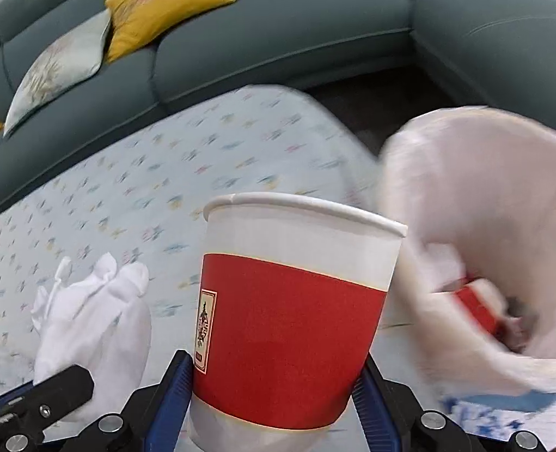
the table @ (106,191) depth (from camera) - 15 in
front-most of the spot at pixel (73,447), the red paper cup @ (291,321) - The spot at pixel (73,447)
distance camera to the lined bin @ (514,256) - 14 in
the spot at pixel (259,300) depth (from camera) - 4 in
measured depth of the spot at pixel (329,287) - 3 in
